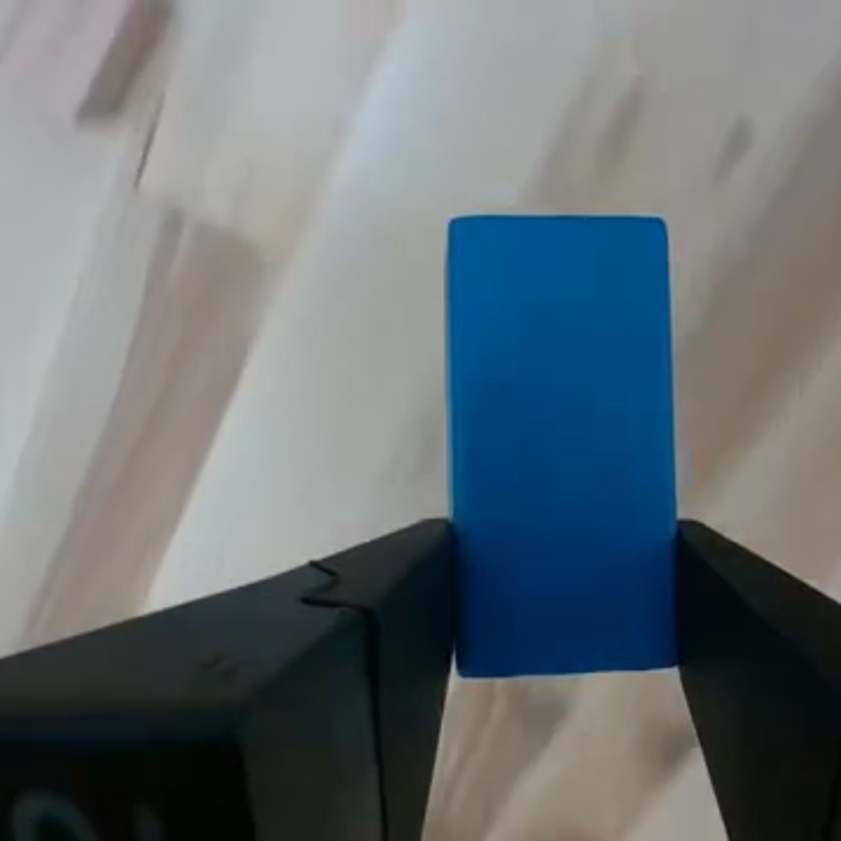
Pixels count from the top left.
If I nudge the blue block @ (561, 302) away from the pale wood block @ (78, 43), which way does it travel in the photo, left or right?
right
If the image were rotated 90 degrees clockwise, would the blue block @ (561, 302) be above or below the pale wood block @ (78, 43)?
below
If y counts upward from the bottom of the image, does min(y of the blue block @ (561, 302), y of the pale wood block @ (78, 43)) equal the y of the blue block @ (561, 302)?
yes
